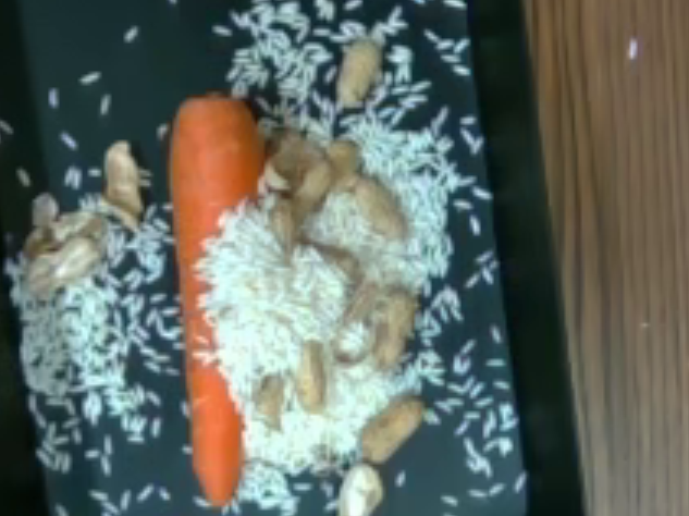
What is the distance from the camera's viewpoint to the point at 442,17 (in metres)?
0.367

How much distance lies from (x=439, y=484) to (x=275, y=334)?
0.081 m

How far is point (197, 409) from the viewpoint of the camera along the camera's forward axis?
34.5cm

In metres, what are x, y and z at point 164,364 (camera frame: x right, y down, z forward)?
(-0.062, 0.037, 0.360)

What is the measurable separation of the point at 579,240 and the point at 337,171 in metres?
0.087

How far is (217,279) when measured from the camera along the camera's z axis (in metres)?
0.335

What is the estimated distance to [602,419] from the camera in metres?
0.370

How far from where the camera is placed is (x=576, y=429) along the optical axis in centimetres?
36.8

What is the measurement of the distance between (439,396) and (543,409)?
0.119 feet

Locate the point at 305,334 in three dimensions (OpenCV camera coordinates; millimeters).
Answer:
(-13, 25, 341)

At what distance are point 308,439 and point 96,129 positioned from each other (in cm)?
12.6

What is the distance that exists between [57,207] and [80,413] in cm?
7.0

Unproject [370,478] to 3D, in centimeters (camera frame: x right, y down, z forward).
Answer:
(0.9, 7.6, 35.9)

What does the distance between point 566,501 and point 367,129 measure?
0.145 m

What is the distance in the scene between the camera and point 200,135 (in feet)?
1.099

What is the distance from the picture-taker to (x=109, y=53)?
1.186 ft

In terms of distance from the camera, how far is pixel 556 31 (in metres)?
0.372

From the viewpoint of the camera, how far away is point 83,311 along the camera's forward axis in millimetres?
360
